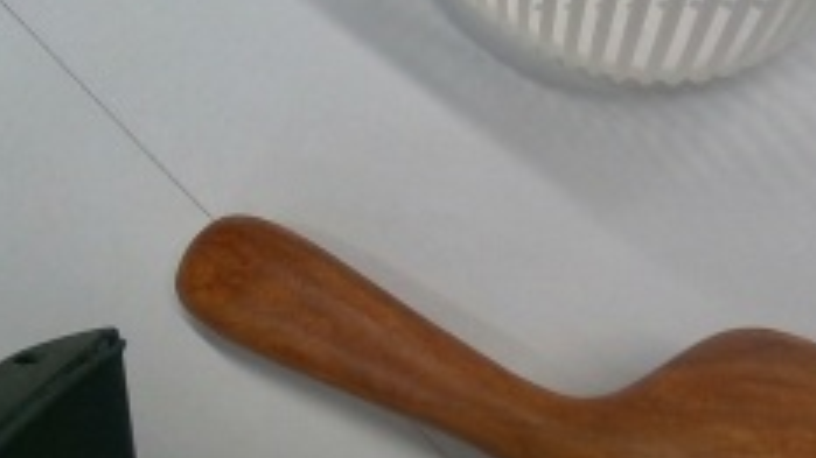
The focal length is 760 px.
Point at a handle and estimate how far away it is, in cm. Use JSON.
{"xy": [267, 288], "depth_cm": 17.2}
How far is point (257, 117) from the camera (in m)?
0.206
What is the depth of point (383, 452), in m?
0.178
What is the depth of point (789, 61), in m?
0.197
